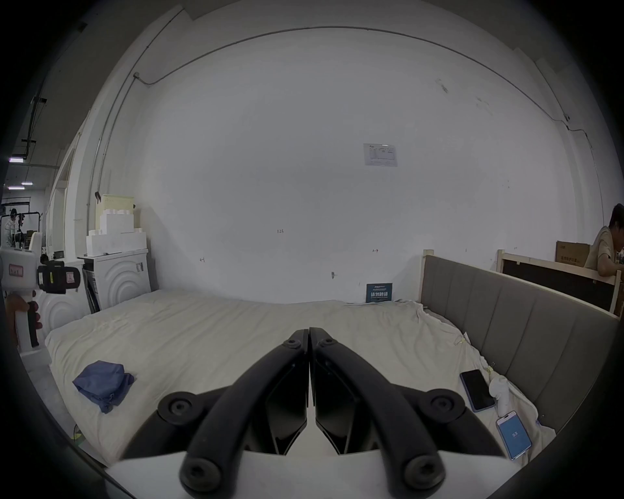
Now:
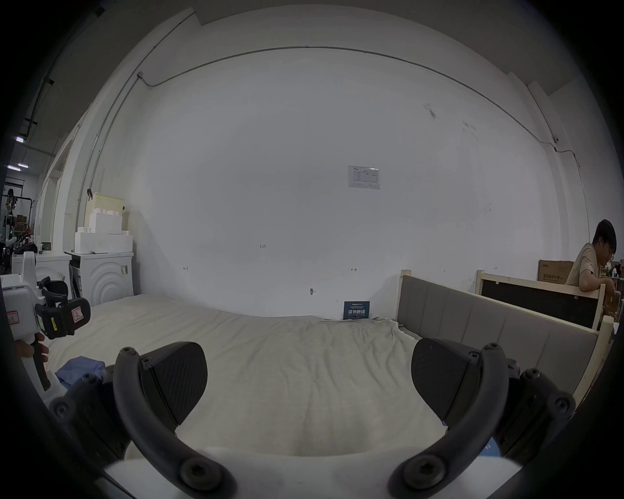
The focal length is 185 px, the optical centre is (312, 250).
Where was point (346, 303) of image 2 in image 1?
[368, 286]
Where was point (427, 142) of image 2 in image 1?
[441, 118]
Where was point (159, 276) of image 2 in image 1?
[176, 270]
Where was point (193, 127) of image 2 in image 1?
[198, 118]
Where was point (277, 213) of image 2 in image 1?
[293, 197]
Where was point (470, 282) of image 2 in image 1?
[491, 261]
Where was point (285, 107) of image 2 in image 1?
[292, 89]
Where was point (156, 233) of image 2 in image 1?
[170, 227]
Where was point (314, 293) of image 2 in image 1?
[335, 277]
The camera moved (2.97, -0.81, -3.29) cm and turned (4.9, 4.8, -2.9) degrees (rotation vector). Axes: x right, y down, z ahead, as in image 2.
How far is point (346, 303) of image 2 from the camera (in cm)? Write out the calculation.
Same point in image 1: (368, 286)
Lens distortion: small
With the camera's turn undone = (368, 286) rotated by (-4.9, -4.8, 2.9) degrees = (350, 304)
Parallax in x = 350 - 346 = 4 px, too small to triangulate
Depth ≈ 120.8 cm
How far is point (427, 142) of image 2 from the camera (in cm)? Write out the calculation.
Same point in image 1: (441, 118)
Lens distortion: too large to triangulate
Depth ≈ 119.0 cm
